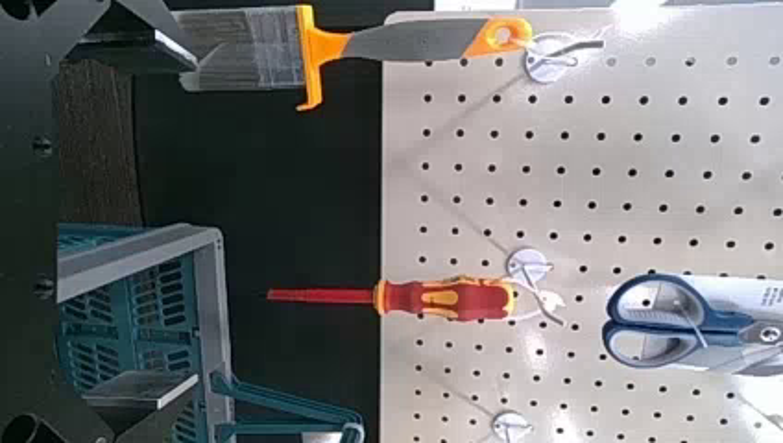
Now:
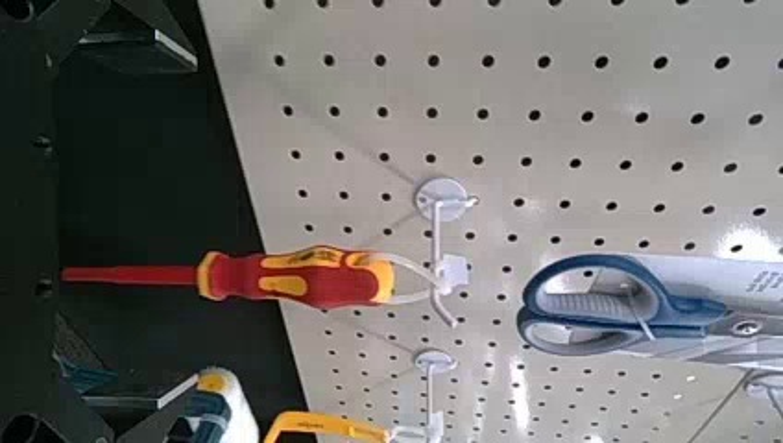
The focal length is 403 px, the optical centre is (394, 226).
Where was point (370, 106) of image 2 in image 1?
[482, 196]
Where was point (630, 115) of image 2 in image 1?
[655, 206]
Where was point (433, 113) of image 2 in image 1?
[523, 202]
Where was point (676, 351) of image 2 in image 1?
[725, 364]
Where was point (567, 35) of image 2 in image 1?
[610, 156]
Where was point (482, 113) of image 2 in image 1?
[557, 203]
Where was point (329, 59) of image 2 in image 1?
[458, 167]
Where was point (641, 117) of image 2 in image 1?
[663, 207]
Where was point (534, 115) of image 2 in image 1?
[592, 205]
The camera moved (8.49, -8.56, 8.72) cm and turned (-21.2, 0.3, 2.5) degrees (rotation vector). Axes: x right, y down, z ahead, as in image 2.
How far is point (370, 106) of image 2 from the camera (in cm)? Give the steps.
In image 1: (482, 196)
Lens distortion: small
Corrected for the turn = (482, 196) rotated by (21.2, -0.3, -2.5) degrees = (484, 30)
Disparity in x = 484 - 370 = 114 px
Pixels from centre = 484 - 394 = 90 px
Depth = (focal length × move right - pixels from centre × move ahead) / disparity = (403 × 8.49 - 90 × 8.72) / 114 = (3421.47 - 784.8) / 114 = 2636.67 / 114 = 23.1 cm
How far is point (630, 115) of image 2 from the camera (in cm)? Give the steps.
In image 1: (655, 206)
Lens distortion: small
Corrected for the turn = (655, 206) rotated by (21.2, -0.3, -2.5) degrees = (673, 34)
Disparity in y = 34 - 115 = -81 px
Pixels from centre = 34 - 226 = -192 px
Depth = (focal length × move down - pixels from centre × move ahead) / disparity = (403 × (-8.56) - (-192) × 8.72) / (-81) = (-3449.68 - (-1674.24)) / (-81) = -1775.44 / (-81) = 21.9 cm
